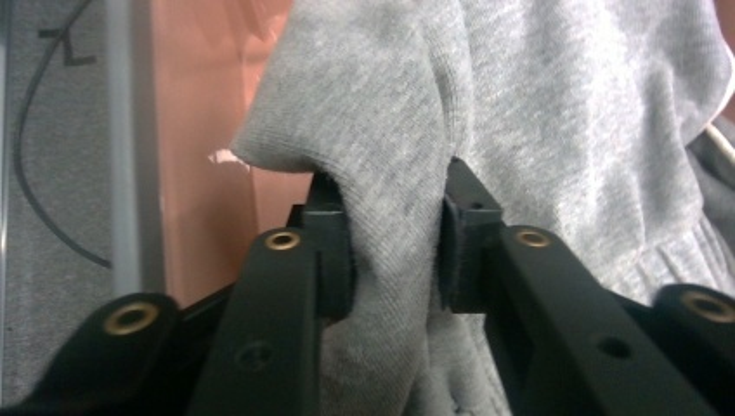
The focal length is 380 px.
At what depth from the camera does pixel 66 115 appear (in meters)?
0.811

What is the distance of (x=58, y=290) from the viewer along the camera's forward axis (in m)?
0.749

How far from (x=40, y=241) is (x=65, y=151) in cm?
19.4

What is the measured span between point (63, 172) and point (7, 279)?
232mm

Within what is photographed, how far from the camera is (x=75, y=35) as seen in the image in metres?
0.849

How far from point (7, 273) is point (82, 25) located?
22.18 inches

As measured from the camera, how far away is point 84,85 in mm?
829

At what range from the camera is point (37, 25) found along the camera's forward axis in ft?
2.748

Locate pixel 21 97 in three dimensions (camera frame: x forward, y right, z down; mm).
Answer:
(804, -744, -238)

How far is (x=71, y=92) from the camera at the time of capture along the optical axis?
82.2 centimetres

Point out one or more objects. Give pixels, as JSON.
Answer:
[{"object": "cloth", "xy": [538, 130]}, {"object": "tray", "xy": [208, 104]}]

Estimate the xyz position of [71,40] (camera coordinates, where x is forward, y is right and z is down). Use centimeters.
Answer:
(84.4, -67.0, -38.0)

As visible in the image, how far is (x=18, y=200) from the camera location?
0.769 meters

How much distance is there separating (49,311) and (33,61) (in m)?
0.543

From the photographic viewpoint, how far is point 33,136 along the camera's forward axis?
0.794 meters
